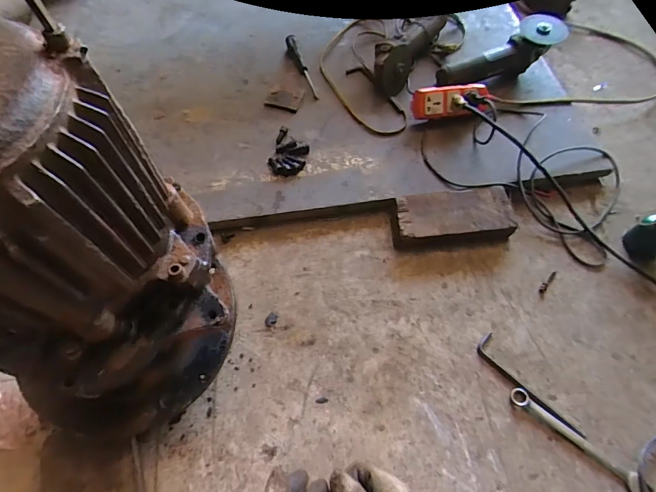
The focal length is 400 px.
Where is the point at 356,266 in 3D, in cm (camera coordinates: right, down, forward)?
(5.1, 3.8, 72.4)

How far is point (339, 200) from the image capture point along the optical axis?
77.8cm

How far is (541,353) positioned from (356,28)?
2.815ft

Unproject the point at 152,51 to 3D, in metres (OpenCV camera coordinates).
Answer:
(-0.439, -0.487, 0.997)

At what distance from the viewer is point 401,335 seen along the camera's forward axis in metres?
0.674

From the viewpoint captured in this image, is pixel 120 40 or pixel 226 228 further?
pixel 120 40

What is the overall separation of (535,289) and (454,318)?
6.34 inches

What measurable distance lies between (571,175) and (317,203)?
0.526 m

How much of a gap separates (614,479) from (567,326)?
22.4cm

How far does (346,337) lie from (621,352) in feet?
1.467

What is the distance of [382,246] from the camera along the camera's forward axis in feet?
2.458

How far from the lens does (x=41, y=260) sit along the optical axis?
297 millimetres

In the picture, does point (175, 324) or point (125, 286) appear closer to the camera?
point (125, 286)

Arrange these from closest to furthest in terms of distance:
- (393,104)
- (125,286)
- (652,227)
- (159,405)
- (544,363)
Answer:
(125,286) → (159,405) → (544,363) → (652,227) → (393,104)

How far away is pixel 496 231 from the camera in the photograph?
776 millimetres

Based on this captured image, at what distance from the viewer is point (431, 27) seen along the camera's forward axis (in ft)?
3.094

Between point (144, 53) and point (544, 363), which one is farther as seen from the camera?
point (144, 53)

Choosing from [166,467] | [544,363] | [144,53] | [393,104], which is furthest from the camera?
[144,53]

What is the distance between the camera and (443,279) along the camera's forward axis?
2.369ft

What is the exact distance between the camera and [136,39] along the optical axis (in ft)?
3.338

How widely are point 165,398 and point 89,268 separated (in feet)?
0.884

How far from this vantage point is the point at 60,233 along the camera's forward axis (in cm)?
28.9

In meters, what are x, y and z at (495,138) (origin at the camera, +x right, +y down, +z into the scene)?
(0.347, -0.221, 0.824)
